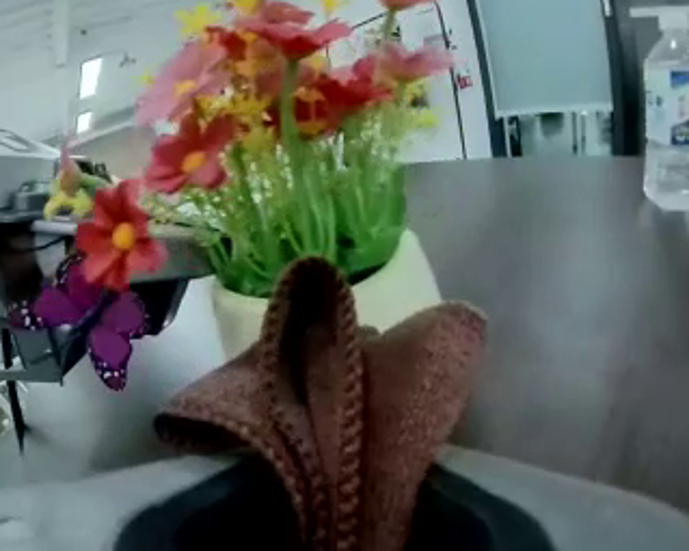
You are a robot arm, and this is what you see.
Input: Let me know the depth of point x=610, y=119. Roughly is fine. Answer in a sentence.
Output: The z-distance from the camera to point x=610, y=119 is 1.8m.
Input: Does point x=61, y=243 appear deeper in the image than point x=478, y=96?
Output: No
Input: Depth-wise, point x=350, y=16 or point x=603, y=44: which comes first? Answer in a sentence.
Output: Between point x=350, y=16 and point x=603, y=44, the lens is nearest to point x=603, y=44.
